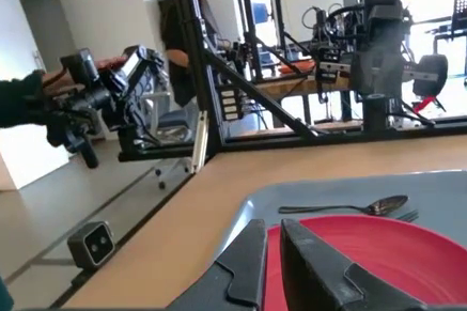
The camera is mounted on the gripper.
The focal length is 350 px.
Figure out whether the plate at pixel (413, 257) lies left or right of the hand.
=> Right
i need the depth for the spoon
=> About 46.2 centimeters
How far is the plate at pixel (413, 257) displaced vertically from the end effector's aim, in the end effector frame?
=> 13.1 centimeters down
